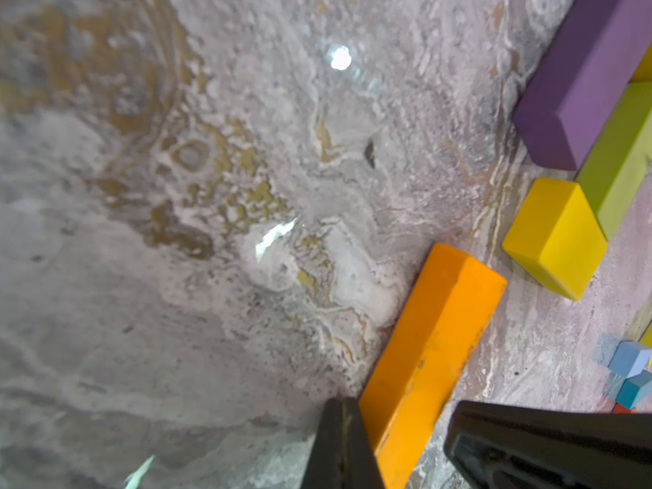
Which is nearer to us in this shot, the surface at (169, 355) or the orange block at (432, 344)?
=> surface at (169, 355)
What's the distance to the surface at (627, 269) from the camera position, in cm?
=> 21.6
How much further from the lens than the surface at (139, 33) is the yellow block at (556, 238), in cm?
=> 5.9
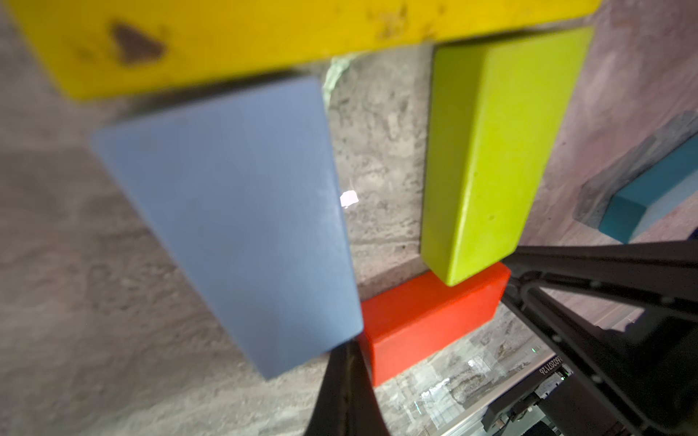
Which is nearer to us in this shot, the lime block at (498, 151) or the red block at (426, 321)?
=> lime block
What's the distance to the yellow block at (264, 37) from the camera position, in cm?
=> 2.9
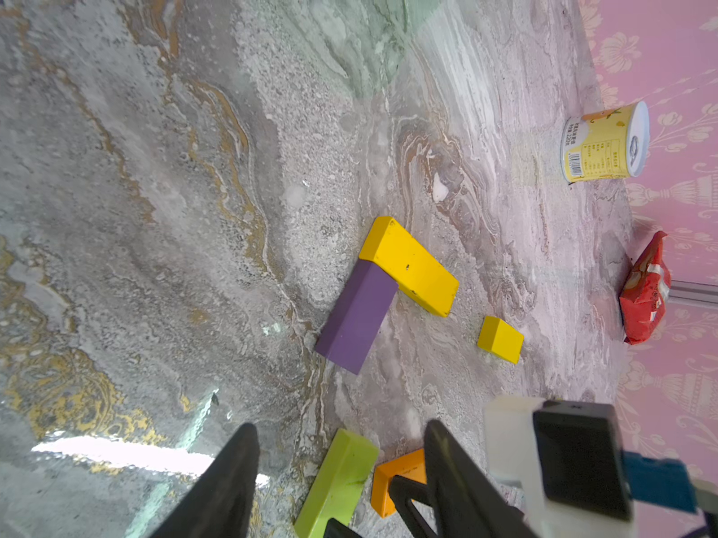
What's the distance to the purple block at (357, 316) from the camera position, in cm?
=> 18.1
